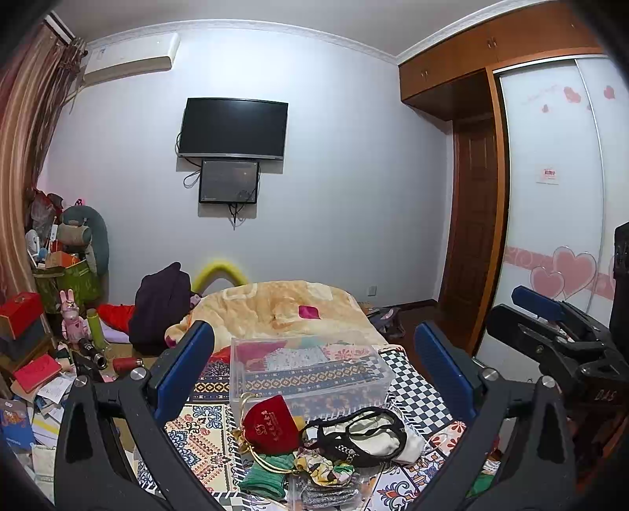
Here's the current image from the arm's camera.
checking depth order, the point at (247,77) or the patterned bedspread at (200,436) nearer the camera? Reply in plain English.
Closer: the patterned bedspread at (200,436)
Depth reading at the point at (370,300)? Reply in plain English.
Maybe 2.14 m.
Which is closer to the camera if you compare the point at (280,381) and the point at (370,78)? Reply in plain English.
The point at (280,381), I think.
